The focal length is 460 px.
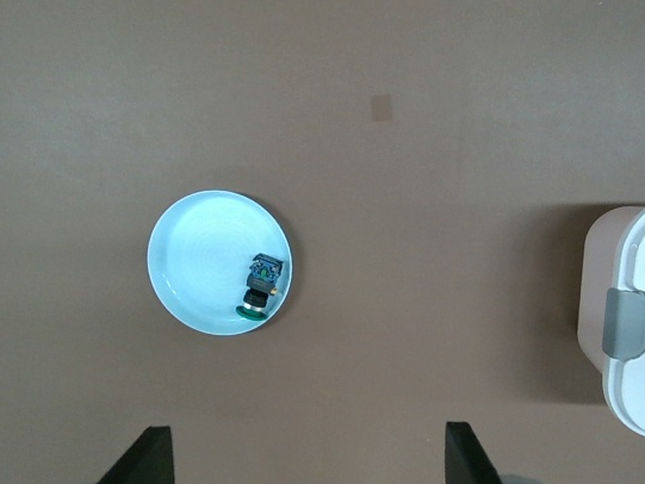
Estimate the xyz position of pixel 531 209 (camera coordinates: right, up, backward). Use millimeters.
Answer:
(250, 39, -544)

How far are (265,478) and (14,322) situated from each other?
410 millimetres

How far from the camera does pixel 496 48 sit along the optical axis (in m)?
0.52

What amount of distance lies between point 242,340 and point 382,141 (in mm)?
313

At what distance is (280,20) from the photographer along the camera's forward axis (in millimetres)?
547

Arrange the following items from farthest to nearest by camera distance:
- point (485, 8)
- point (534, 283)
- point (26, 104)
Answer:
point (26, 104)
point (534, 283)
point (485, 8)

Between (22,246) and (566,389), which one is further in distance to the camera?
(22,246)

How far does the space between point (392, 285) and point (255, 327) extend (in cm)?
18.0

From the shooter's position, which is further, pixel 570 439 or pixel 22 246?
pixel 22 246

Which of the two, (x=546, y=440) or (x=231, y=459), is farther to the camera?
(x=231, y=459)

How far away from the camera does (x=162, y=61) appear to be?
57.1cm

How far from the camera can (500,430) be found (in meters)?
0.59

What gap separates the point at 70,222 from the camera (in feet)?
2.02

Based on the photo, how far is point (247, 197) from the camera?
58.4 cm

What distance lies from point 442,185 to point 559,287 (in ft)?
0.63

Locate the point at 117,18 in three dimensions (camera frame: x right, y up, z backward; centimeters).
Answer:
(-24.5, 26.8, -56.9)

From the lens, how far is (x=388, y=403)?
1.977 ft

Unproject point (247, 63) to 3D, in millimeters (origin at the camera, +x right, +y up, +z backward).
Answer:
(-89, 212, -559)

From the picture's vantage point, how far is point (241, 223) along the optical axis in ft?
1.92

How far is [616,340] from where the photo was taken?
0.41 metres

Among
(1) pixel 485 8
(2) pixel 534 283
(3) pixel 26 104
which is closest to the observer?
(1) pixel 485 8

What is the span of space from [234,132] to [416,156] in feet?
0.73

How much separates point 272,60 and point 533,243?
38.2 cm
